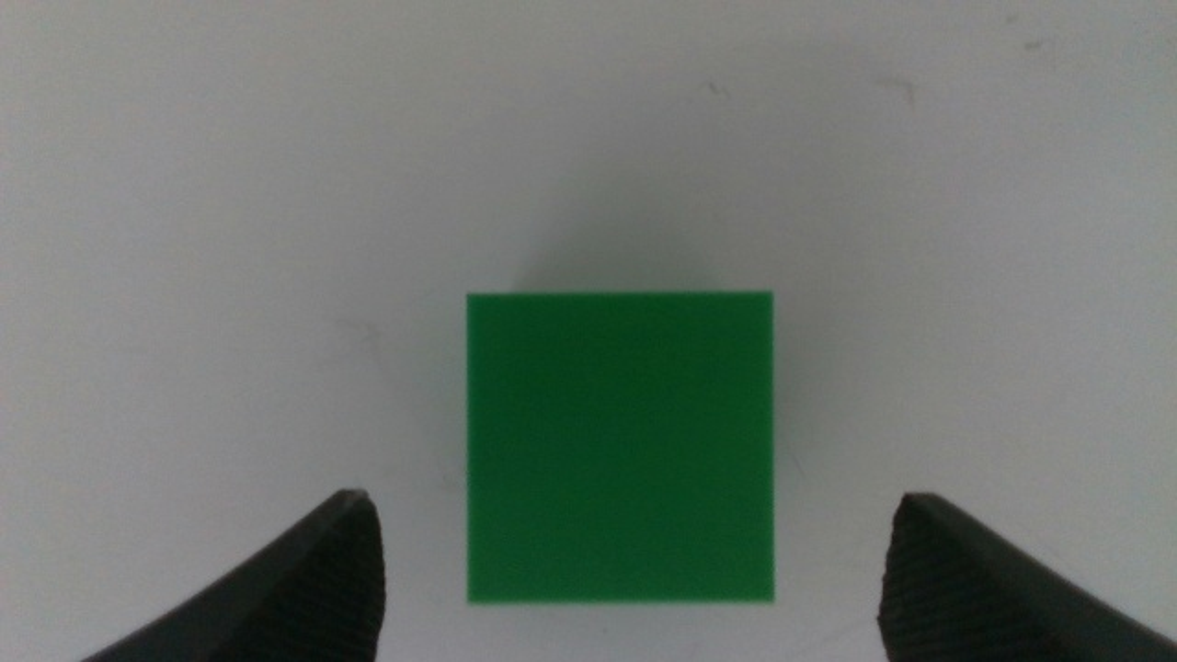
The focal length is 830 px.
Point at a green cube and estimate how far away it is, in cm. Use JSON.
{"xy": [618, 379], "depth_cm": 13.8}
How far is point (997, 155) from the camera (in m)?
0.181
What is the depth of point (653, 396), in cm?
13.8
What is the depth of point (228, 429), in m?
0.182
